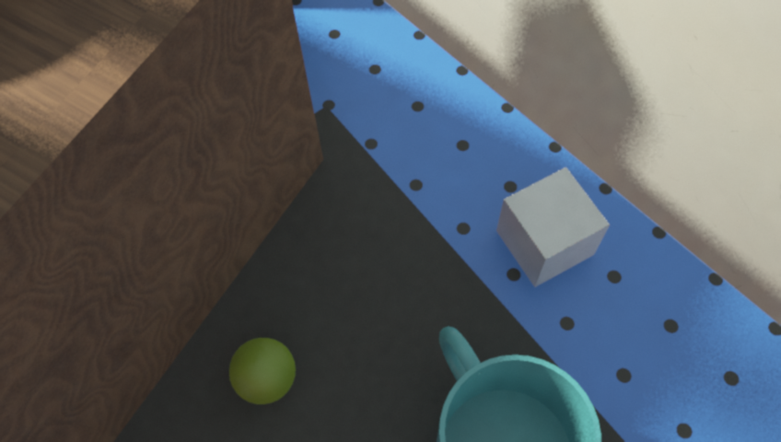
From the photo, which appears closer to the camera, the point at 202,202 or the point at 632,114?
the point at 202,202

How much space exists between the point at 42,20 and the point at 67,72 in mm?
34

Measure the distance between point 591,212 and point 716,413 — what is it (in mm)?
155

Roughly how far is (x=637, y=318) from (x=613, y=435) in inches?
3.31

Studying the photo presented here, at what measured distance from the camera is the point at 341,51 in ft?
2.140

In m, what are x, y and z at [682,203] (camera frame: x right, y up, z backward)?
(0.315, 0.018, -0.845)

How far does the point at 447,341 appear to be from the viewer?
1.574ft

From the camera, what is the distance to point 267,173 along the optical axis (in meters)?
0.529

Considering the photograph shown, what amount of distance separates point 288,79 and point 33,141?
0.185 m

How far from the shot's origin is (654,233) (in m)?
0.573

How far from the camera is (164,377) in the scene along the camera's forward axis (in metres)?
0.535

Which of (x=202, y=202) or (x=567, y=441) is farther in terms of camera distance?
(x=567, y=441)

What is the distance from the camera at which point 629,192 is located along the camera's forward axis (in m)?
0.911

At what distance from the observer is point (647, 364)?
0.531 m

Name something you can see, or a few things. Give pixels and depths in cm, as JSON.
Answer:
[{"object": "ball", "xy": [262, 370], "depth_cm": 49.2}, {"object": "mug", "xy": [511, 400], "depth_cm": 51.8}]

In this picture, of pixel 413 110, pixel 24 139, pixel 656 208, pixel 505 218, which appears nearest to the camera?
pixel 24 139

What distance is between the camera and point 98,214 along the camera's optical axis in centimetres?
37.9

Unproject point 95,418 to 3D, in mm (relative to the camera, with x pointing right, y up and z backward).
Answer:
(-180, -120, -478)
